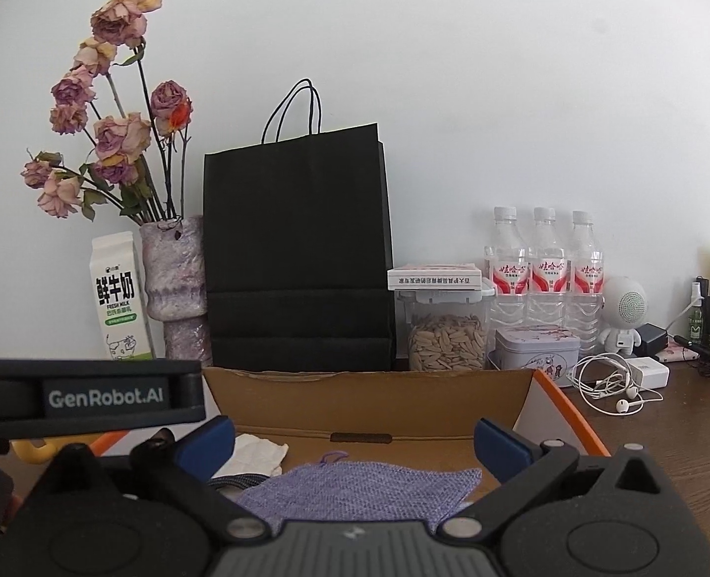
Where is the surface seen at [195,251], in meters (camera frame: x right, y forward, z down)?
(-0.230, 0.497, -0.058)

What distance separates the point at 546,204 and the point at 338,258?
33.0 cm

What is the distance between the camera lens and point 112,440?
20.8cm

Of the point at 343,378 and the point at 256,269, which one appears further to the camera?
the point at 256,269

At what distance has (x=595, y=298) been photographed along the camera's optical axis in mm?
460

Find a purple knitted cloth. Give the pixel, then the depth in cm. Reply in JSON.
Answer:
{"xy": [360, 490], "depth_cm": 16.1}

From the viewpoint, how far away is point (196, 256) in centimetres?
50.1

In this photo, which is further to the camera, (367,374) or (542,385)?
(367,374)

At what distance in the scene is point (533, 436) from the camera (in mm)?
262

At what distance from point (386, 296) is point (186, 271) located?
0.287m

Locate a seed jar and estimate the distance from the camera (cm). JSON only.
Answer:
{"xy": [447, 333], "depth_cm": 43.5}

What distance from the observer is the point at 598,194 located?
0.484 meters

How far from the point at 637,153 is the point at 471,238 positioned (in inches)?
13.90

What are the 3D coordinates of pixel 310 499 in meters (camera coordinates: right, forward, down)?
(-0.024, 0.171, 0.110)

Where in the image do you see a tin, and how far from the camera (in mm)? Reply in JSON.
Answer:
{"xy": [536, 351], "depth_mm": 405}

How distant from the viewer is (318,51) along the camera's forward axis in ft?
1.716

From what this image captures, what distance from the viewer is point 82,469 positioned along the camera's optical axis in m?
0.060

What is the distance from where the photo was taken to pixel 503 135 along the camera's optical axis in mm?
499

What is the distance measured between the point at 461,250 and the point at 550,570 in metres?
0.526

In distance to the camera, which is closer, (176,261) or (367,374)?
(367,374)
